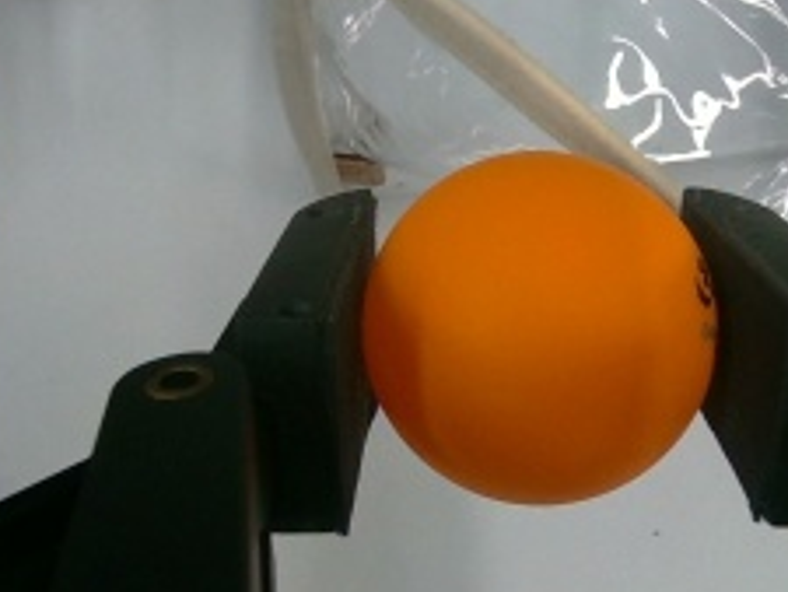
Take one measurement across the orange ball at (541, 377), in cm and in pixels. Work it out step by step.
Physical span ≈ 4.4 cm
Endpoints: (541, 152), (541, 502)
Apparent span = 502 - 152 = 350 px
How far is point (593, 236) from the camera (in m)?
0.089
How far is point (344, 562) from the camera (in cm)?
32.0
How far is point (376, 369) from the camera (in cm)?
9.2
